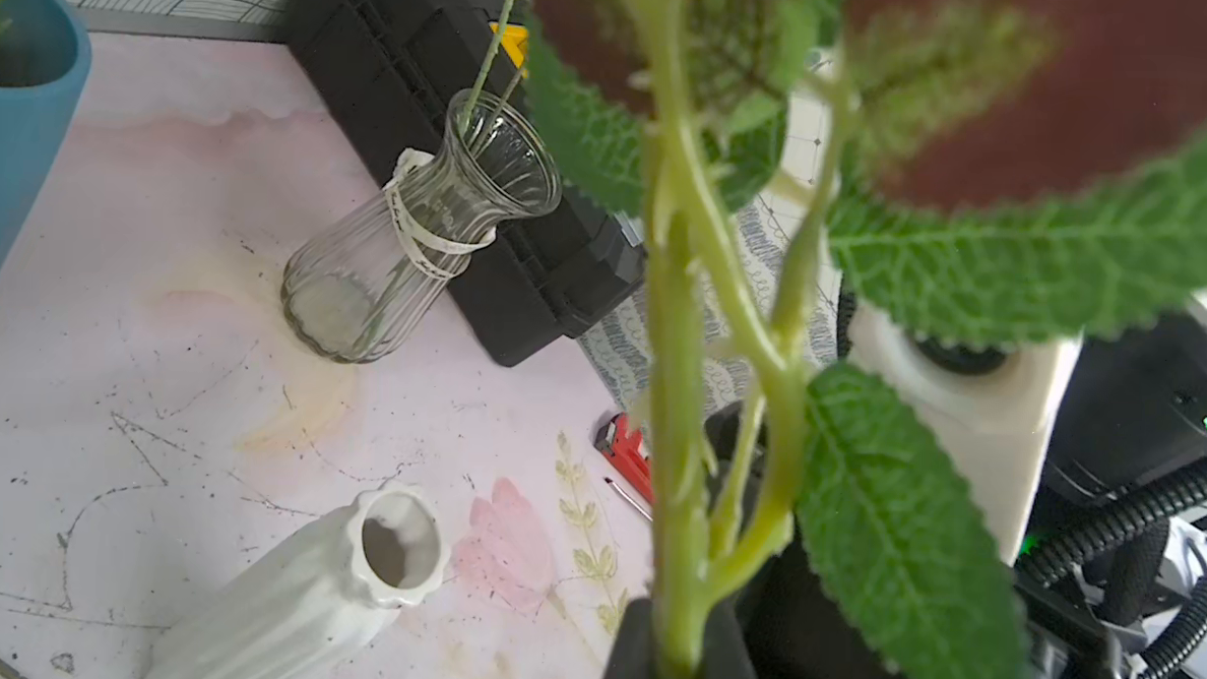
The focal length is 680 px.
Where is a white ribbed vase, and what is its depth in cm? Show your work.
Position in the image: (361, 563)
Edges: (257, 563), (329, 664)
Span in the image = sqrt((329 - 257)^2 + (664 - 563)^2) = 124 px
True span: about 5.3 cm
Distance = focal length * true span / span in the image = 680 * 5.3 / 124 = 29.1 cm
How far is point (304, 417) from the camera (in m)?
0.49
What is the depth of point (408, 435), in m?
0.55
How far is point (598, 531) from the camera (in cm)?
66.8
